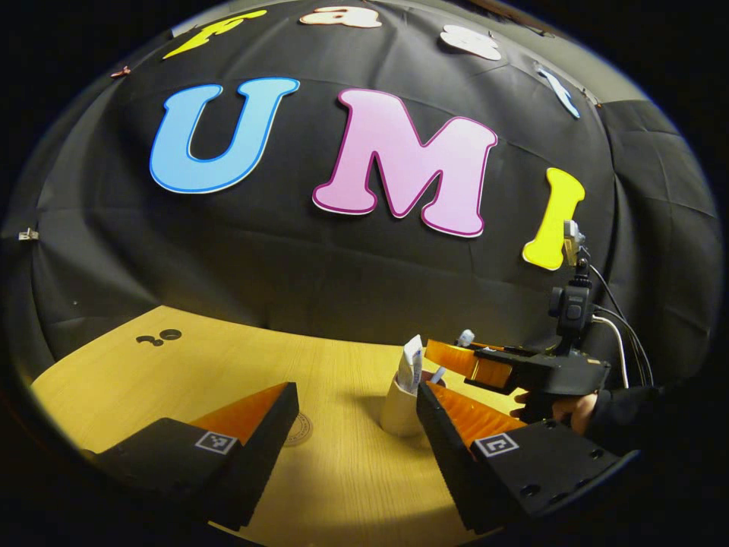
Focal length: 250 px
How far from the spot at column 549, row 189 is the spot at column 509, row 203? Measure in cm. 16.5 cm
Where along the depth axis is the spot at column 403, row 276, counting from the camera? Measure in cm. 49.8 cm
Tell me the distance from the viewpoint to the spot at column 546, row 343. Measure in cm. 60.2 cm
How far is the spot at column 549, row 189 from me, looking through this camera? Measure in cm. 45.9 cm
